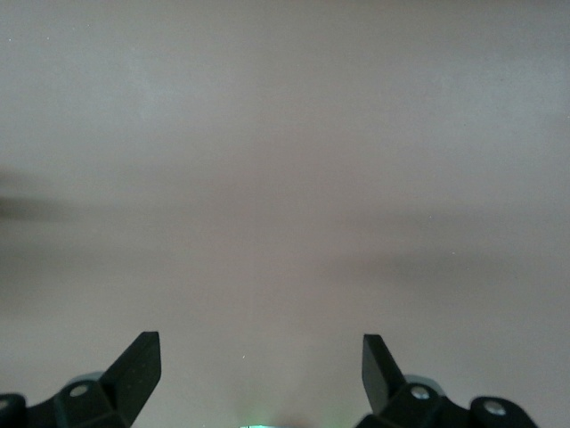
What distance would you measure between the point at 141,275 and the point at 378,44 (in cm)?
55.2

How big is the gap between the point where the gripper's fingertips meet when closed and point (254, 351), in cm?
52.4

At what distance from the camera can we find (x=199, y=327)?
0.64 m

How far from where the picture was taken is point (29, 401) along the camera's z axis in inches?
26.45

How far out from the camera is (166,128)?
0.56m

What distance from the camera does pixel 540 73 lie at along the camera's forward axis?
1.754ft

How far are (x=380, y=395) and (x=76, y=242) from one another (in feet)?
2.05

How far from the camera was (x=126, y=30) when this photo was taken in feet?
1.72

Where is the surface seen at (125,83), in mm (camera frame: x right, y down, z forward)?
(-257, -209, 542)

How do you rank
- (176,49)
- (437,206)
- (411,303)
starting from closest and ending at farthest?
(176,49)
(437,206)
(411,303)

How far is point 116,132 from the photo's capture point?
55.9 centimetres

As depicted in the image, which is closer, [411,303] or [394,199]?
[394,199]

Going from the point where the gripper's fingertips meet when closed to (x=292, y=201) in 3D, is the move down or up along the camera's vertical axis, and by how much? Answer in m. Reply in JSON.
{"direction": "up", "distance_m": 0.082}

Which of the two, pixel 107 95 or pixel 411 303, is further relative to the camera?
pixel 411 303

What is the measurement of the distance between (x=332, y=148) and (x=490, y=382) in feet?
1.78

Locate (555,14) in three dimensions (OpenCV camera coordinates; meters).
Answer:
(0.403, -0.302, 0.516)

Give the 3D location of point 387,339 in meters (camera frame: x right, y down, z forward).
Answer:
(0.187, 0.230, 0.639)

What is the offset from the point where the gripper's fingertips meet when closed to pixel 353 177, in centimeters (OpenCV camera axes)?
(12.0, -12.2, 40.9)

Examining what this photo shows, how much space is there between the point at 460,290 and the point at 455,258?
0.06 metres

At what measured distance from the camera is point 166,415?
0.68 meters

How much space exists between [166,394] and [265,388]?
0.20 metres

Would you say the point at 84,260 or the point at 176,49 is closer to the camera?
the point at 176,49

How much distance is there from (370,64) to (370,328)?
0.46 meters

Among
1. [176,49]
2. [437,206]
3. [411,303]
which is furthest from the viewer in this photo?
[411,303]

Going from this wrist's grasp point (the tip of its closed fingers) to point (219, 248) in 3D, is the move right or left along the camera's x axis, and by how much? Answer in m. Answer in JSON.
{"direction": "left", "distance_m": 0.107}

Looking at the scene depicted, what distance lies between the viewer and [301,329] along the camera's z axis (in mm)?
635

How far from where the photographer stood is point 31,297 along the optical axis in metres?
0.62
